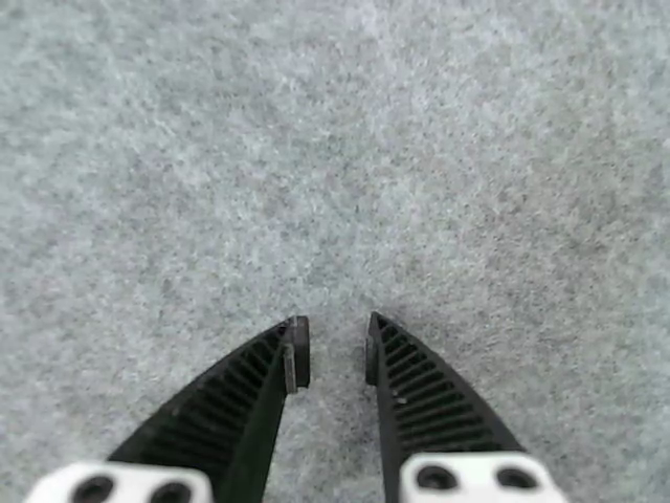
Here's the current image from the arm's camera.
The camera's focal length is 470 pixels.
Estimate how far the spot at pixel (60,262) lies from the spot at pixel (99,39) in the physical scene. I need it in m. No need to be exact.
Somewhere around 0.06 meters.

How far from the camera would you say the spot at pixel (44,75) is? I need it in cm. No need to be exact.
Roughly 12 centimeters from the viewpoint.

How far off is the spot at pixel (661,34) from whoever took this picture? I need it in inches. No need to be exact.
Looks like 5 inches.

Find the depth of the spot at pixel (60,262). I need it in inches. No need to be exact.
I'd estimate 5 inches.

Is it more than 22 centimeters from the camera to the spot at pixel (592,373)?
no

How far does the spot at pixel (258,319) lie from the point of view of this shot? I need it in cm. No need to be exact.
13 centimeters.

